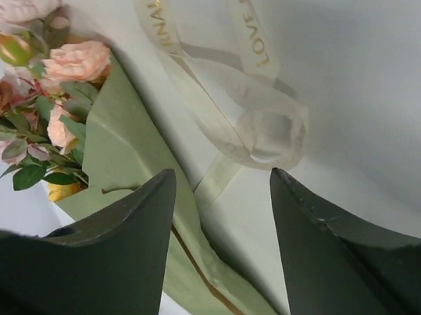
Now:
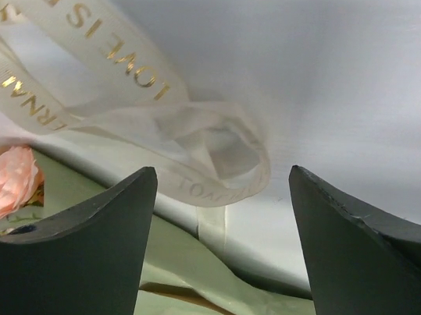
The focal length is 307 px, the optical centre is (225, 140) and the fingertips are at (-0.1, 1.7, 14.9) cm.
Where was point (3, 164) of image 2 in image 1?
[89, 47]
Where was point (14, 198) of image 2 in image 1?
[85, 73]
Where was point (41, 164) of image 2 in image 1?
[111, 60]
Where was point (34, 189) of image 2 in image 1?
[100, 75]
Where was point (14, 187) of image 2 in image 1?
[89, 65]
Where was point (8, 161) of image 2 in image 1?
[93, 46]
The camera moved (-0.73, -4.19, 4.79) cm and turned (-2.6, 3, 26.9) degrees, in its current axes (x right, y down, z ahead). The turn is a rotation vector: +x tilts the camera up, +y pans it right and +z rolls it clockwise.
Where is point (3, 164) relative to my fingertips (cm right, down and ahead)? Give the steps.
Match in image 1: (89, 47)
Lens distortion: small
With the camera's turn undone = (89, 47) rotated by (2.6, -3, -26.9) degrees = (36, 108)
Shift in y = 108 - 164 = -56 px
Pixels from centre = 108 - 140 = -32 px
Depth = (focal length × move down - pixels from centre × move ahead) / shift = (307 × (-4.19) - (-32) × 4.79) / (-56) = (-1286.33 - (-153.28)) / (-56) = -1133.05 / (-56) = 20.2 cm
Right of the camera ≈ -14.9 cm
Down from the camera ≈ 1.7 cm
From the fingertips = (right, down, depth) - fingertips = (-14.9, 1.7, 20.2) - (-0.1, 1.7, 14.9) = (-14.8, 0.0, 5.3) cm
Would closing now pinch that exact spot? no
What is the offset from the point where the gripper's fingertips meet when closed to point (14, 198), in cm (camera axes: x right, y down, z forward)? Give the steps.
Match in image 1: (85, 73)
Lens distortion: small
With the camera's turn undone = (85, 73) rotated by (2.6, -3, -26.9) degrees = (46, 134)
Shift in y = 134 - 198 = -64 px
Pixels from centre = 134 - 140 = -6 px
Depth = (focal length × move down - pixels from centre × move ahead) / shift = (307 × (-4.19) - (-6) × 4.79) / (-64) = (-1286.33 - (-28.74)) / (-64) = -1257.59 / (-64) = 19.6 cm
Right of the camera ≈ -13.7 cm
Down from the camera ≈ 3.8 cm
From the fingertips = (right, down, depth) - fingertips = (-13.7, 3.8, 19.6) - (-0.1, 1.7, 14.9) = (-13.6, 2.1, 4.7) cm
Would closing now pinch that exact spot? no
